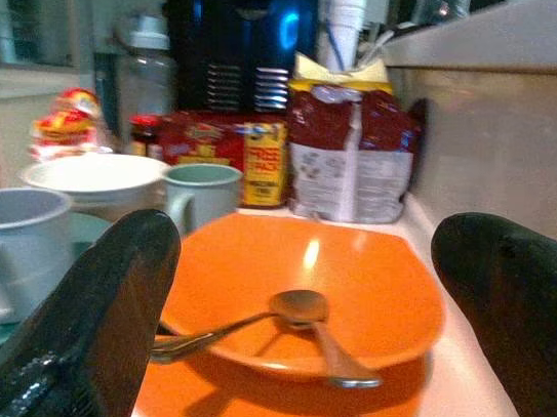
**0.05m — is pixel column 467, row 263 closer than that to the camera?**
no

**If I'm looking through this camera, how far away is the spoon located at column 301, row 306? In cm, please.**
30.6cm

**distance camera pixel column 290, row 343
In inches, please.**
11.1in

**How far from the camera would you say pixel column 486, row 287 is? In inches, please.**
3.2in

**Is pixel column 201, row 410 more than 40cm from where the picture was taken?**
no

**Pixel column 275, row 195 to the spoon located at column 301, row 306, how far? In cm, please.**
26.0cm

